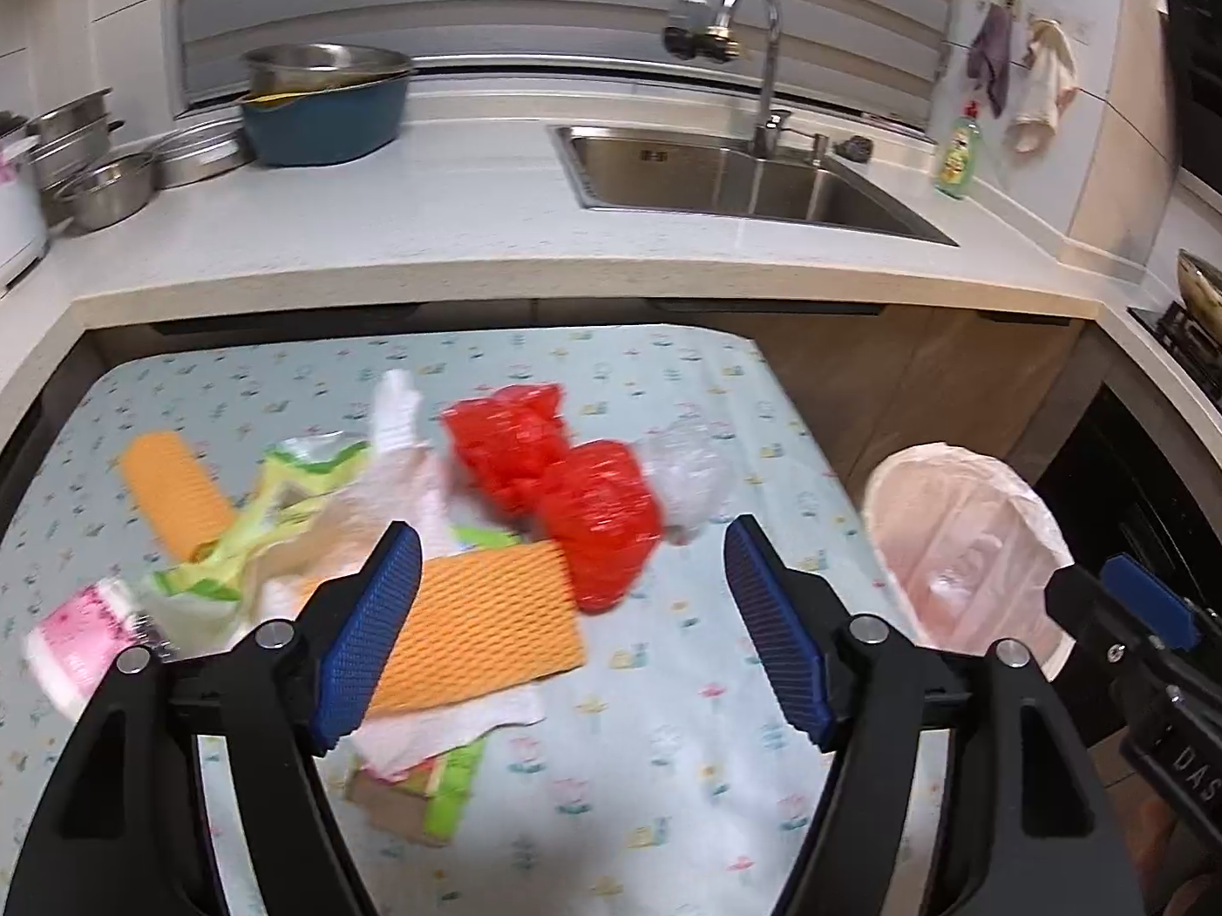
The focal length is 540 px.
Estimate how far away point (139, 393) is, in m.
0.39
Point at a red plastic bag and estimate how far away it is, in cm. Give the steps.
Pixel: (599, 510)
Opposite edges: (570, 451), (630, 584)
Size in pixels = √((630 − 570)² + (584 − 451)²) = 146 px
Real size ≈ 7.6 cm
Depth = focal length × real size / size in pixels = 540 × 7.6 / 146 = 28.1 cm
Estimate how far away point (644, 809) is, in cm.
18.8
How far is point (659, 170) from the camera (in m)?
0.90
